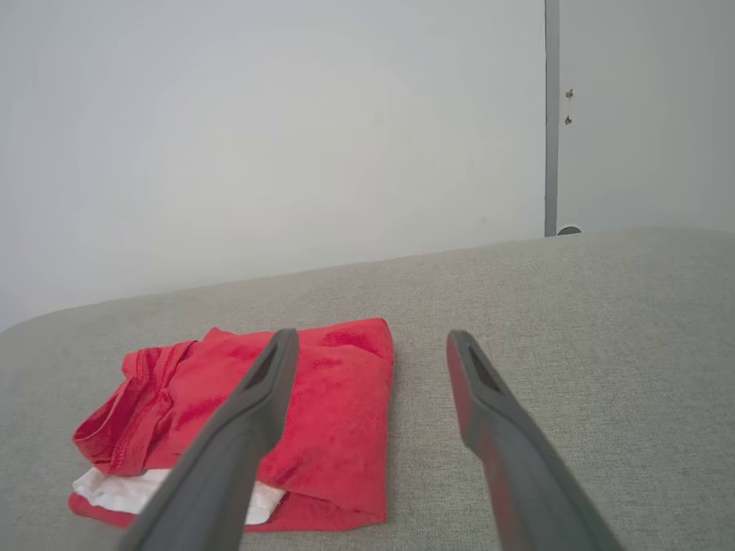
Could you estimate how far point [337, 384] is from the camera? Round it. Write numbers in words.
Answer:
twenty-three centimetres
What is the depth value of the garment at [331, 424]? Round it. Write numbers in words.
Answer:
twenty-one centimetres
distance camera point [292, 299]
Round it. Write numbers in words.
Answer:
forty-two centimetres
